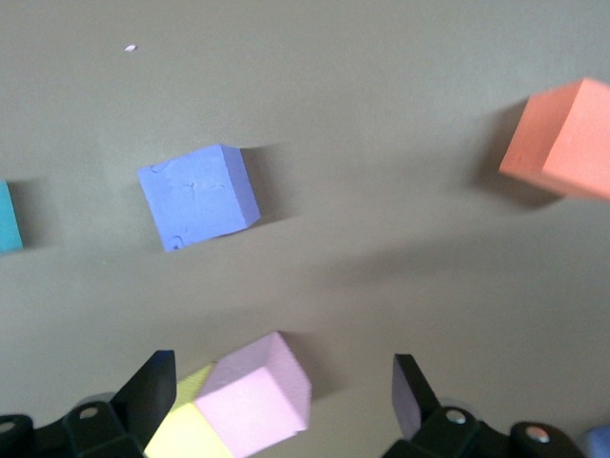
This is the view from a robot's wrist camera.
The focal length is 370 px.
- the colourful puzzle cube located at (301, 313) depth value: not visible
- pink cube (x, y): (254, 393)
